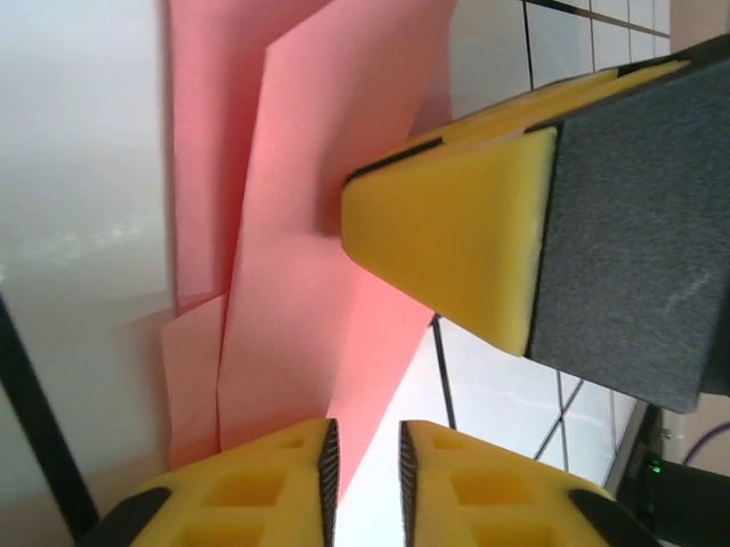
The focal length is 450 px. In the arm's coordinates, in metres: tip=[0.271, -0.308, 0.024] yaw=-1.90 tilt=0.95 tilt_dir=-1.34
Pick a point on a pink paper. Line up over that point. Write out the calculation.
Pink paper: pixel (348, 76)
Where the gripper would land: (319, 424)
Error right in the picture ≈ 0.000 m
Error up in the picture ≈ 0.077 m
Picture right, in the arm's axes = (cos(yaw), sin(yaw)) = (cos(-1.90), sin(-1.90)) = (-0.323, -0.946)
Picture up, in the arm's axes = (-sin(yaw), cos(yaw)) = (0.946, -0.323)
Move = error right · picture right + error up · picture up = 0.000 · (-0.323, -0.946) + 0.077 · (0.946, -0.323) = (0.073, -0.025) m
Target = tip + move = (0.271, -0.308) + (0.073, -0.025) = (0.344, -0.333) m
Length of the move = √(0.073² + (-0.025)²) = 0.077 m
Lined up to begin with (within 0.02 m)? 0.077 ≥ 0.02, so no
